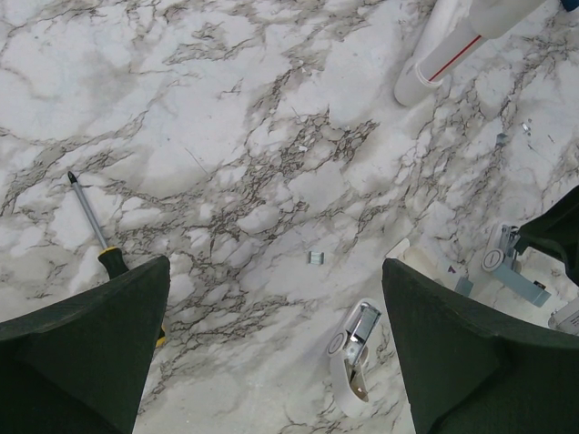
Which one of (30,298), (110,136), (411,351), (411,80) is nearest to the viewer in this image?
(411,351)

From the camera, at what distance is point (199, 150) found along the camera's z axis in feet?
1.075

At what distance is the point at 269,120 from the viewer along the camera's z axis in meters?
0.350

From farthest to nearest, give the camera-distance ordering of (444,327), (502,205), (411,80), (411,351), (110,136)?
(502,205) > (411,80) > (110,136) > (411,351) > (444,327)

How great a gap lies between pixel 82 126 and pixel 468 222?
1.276ft

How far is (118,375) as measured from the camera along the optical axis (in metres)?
0.105

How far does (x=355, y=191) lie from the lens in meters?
0.357

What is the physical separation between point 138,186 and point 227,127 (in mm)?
96

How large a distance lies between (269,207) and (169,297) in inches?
4.59

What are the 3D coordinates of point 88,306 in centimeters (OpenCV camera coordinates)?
(-5.3, 2.4, 9.3)

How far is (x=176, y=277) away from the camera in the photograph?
30.1 cm

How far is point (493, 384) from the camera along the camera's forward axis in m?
0.067

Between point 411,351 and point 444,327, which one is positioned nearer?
point 444,327

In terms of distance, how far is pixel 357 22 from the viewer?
1.315ft

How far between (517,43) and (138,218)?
0.503 m

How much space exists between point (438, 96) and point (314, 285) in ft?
0.857

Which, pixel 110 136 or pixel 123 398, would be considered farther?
pixel 110 136

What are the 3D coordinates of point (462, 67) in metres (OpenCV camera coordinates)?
(0.208, -0.179, 0.425)

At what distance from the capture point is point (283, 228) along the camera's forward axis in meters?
0.332

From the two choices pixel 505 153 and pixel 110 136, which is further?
pixel 505 153

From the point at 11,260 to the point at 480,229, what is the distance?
0.438m

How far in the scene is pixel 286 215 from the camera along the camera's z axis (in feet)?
1.100

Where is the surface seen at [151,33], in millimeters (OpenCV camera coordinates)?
(-131, -175, 339)
